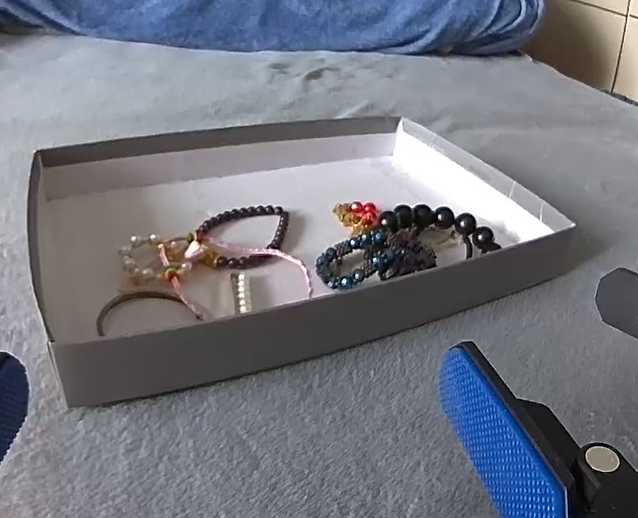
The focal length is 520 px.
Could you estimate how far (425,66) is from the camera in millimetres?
867

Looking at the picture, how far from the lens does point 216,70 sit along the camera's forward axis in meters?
0.65

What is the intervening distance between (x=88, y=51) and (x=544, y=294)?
73.7cm

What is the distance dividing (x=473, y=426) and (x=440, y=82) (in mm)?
739

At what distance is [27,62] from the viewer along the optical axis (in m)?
0.62

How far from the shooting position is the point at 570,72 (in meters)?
1.58

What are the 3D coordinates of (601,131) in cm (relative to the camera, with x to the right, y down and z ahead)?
(42.4, -17.3, 66.1)

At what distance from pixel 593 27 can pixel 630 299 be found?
172.4 centimetres

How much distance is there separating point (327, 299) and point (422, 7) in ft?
3.05

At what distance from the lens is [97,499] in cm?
14.9

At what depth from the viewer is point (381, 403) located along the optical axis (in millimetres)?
208

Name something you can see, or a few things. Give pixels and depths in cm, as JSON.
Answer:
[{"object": "shallow grey cardboard tray", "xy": [286, 353], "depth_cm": 21.2}]

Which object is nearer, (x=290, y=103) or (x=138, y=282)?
(x=138, y=282)

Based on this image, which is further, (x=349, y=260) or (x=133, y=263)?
(x=349, y=260)

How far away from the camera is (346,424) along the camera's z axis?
0.20 meters

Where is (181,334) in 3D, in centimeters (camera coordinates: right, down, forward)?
(-4.8, 2.8, 17.7)

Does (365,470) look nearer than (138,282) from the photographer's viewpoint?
Yes

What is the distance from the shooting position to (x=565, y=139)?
0.59 meters
